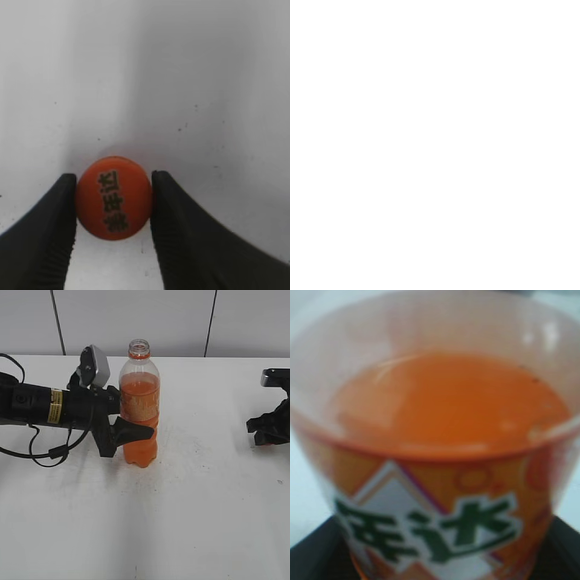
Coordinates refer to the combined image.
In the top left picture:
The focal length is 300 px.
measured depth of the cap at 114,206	101 mm
